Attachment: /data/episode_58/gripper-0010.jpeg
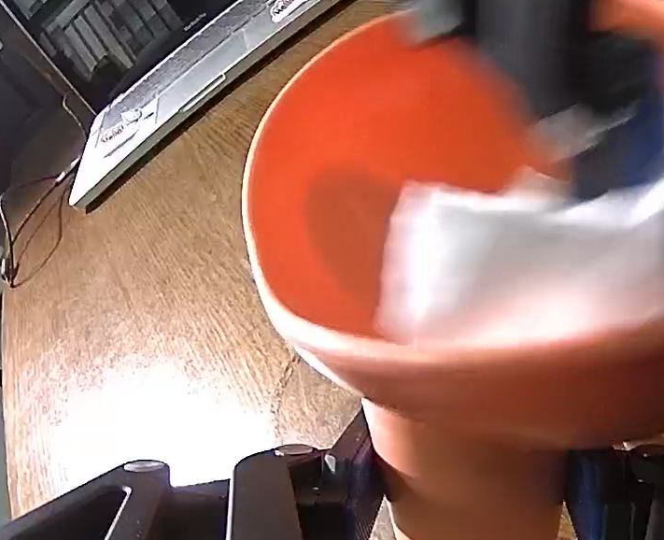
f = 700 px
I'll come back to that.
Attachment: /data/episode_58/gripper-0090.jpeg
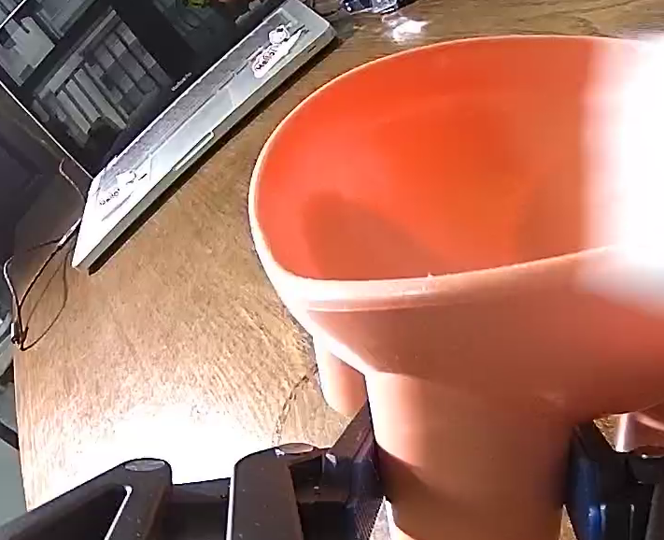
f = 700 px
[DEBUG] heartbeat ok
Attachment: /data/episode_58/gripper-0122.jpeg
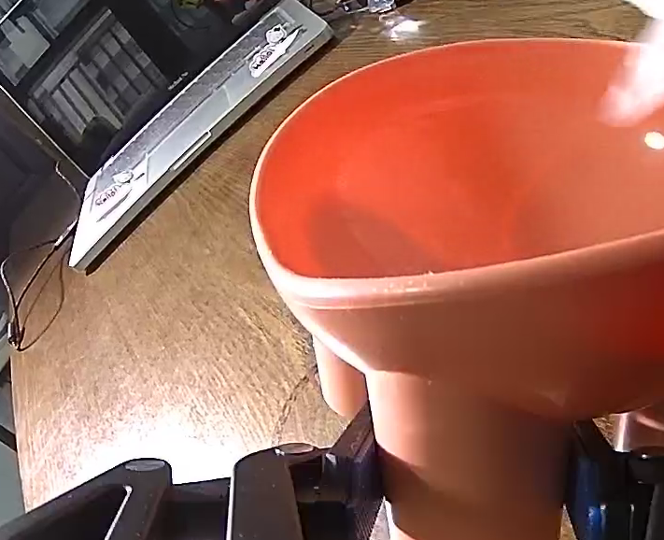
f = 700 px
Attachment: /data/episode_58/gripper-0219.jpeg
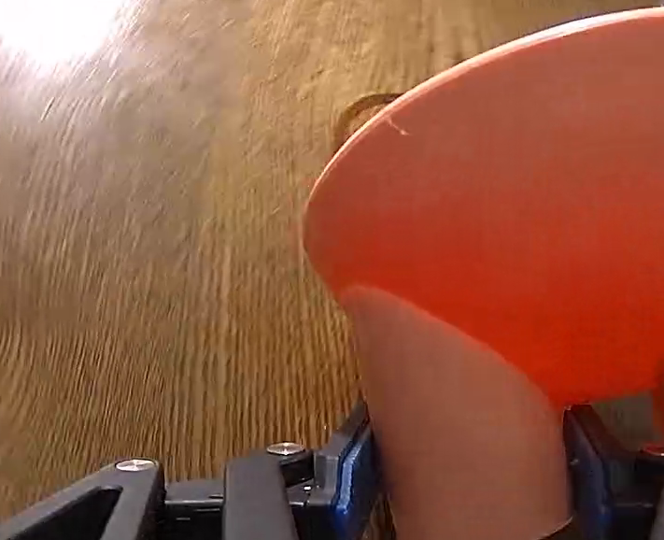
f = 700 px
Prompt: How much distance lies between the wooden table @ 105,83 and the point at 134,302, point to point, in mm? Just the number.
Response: 96

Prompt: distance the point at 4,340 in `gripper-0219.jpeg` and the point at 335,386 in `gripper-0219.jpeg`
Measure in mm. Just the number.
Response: 95

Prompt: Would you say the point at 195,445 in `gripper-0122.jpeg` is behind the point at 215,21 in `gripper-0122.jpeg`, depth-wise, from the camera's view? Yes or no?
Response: no

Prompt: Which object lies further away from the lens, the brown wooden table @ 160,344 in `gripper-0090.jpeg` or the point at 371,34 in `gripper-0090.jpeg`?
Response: point at 371,34 in `gripper-0090.jpeg`

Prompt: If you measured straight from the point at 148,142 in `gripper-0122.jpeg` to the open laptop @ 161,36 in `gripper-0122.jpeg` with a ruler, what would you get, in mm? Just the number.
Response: 132

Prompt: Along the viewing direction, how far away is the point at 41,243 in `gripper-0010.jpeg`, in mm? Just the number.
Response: 656

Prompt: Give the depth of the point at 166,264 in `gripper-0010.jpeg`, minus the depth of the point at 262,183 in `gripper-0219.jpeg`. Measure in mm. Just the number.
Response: 197

